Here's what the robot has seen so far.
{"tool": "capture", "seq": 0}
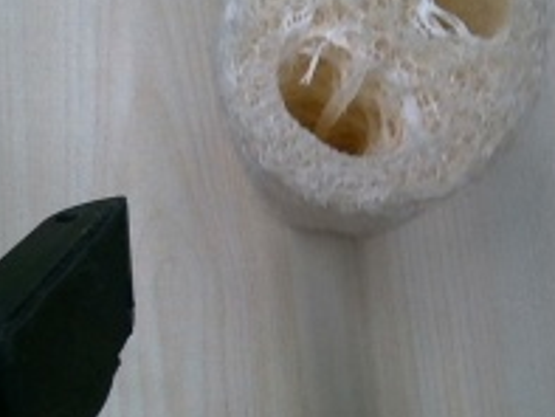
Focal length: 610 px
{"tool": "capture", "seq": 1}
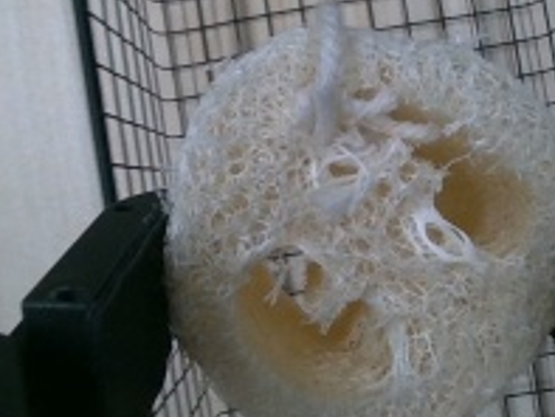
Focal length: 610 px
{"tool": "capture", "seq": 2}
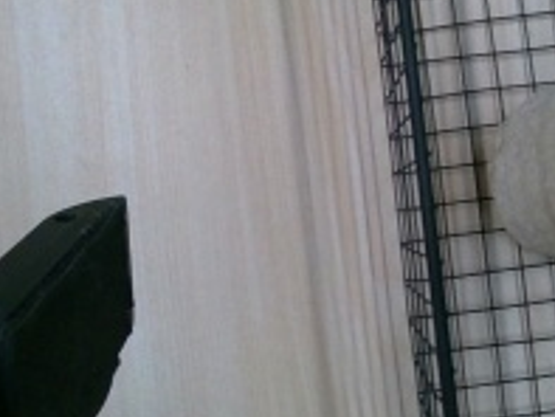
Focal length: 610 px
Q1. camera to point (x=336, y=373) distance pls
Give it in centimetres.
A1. 22.6

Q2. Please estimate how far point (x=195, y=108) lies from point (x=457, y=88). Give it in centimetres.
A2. 9.8

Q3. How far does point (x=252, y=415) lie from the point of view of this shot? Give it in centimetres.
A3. 22.8

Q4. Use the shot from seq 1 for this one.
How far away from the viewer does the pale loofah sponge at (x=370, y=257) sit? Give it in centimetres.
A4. 7.2

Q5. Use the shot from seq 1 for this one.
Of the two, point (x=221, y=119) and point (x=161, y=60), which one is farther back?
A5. point (x=161, y=60)

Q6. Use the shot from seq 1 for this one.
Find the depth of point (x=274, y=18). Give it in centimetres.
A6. 23.0

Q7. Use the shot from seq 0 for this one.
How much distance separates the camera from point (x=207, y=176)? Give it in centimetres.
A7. 18.1

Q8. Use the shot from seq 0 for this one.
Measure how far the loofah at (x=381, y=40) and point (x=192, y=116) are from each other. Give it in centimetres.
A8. 9.0

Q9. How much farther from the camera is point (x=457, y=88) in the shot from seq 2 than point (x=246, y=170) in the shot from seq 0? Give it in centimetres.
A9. 4.3

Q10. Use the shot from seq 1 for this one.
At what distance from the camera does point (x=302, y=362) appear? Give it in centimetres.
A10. 7.6

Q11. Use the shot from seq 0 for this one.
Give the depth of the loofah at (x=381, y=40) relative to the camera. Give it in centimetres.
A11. 10.3

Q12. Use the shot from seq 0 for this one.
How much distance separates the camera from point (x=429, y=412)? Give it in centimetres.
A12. 17.5

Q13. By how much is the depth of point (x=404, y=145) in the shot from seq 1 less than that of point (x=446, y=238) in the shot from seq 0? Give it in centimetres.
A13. 10.8

